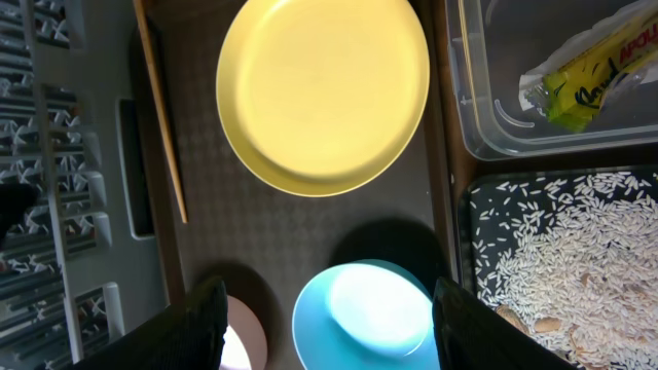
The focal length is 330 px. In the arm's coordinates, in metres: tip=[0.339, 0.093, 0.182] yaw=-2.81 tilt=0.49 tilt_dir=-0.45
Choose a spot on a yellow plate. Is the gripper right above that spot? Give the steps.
Yellow plate: pixel (323, 70)
Spot straight below the gripper: (410, 208)
Offset right in the picture ≈ -0.074 m
Offset up in the picture ≈ 0.113 m
Picture right, in the arm's axes = (cos(yaw), sin(yaw)) = (cos(-2.81), sin(-2.81)) = (-0.946, -0.326)
Picture up, in the arm's axes = (-sin(yaw), cos(yaw)) = (0.326, -0.946)
Move = offset right × picture right + offset up × picture up = -0.074 × (-0.946, -0.326) + 0.113 × (0.326, -0.946) = (0.107, -0.083) m
Goal = tip + move = (0.339, 0.093) + (0.107, -0.083) = (0.446, 0.010) m
Length of the move = √(0.107² + (-0.083)²) = 0.135 m
Lined up (within 0.02 m)? 0.135 ≥ 0.02, so no
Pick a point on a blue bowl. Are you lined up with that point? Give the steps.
Blue bowl: pixel (362, 313)
Spot straight below the gripper: (410, 208)
Offset right in the picture ≈ -0.039 m
Offset up in the picture ≈ -0.097 m
Picture right, in the arm's axes = (cos(yaw), sin(yaw)) = (cos(-2.81), sin(-2.81)) = (-0.946, -0.326)
Picture up, in the arm's axes = (-sin(yaw), cos(yaw)) = (0.326, -0.946)
Move = offset right × picture right + offset up × picture up = -0.039 × (-0.946, -0.326) + (-0.097) × (0.326, -0.946) = (0.005, 0.104) m
Goal = tip + move = (0.339, 0.093) + (0.005, 0.104) = (0.344, 0.197) m
Length of the move = √(0.005² + 0.104²) = 0.104 m
Lined up (within 0.02 m)? 0.104 ≥ 0.02, so no
